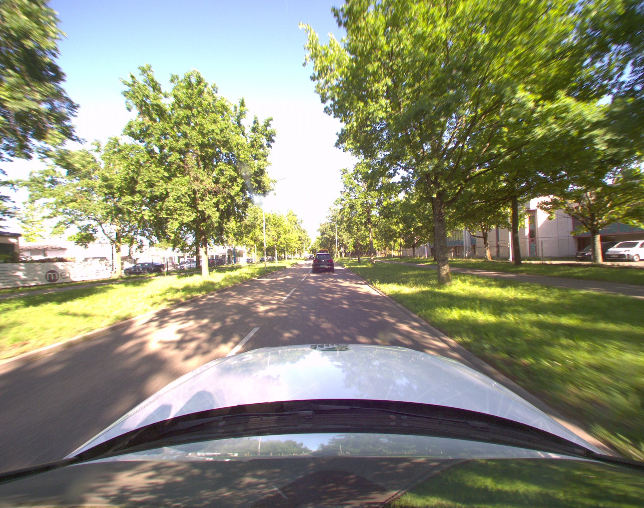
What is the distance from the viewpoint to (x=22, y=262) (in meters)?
19.5

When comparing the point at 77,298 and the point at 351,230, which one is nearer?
the point at 77,298

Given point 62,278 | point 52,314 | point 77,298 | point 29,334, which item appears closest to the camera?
point 29,334

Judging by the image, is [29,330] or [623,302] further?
[623,302]

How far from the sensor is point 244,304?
7.74 meters

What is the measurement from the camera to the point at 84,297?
9900 mm

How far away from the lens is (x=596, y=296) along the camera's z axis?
5.89 meters

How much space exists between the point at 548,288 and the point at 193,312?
1080 cm

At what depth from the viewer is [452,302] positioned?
627 centimetres

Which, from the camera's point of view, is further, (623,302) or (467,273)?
(467,273)

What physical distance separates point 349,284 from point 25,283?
22.3 metres

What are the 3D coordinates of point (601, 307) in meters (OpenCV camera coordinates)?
(5.97, 1.17, 5.22)

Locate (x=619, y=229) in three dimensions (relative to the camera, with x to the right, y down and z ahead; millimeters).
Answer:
(31293, -2432, 25737)

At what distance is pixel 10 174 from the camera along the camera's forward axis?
7145mm

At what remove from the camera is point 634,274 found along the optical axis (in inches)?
363

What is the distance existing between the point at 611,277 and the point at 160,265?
37610 millimetres

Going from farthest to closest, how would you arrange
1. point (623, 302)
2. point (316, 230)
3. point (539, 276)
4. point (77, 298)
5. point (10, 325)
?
point (316, 230) > point (539, 276) > point (77, 298) > point (10, 325) > point (623, 302)

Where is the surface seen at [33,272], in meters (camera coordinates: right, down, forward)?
(-20.75, 1.38, 17.05)

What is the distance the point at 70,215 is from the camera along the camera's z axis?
17477 millimetres

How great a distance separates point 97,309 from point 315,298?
21.6ft

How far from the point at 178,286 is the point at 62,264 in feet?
48.1

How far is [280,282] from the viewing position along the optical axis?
45.9 feet

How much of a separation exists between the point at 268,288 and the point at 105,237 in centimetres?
1731
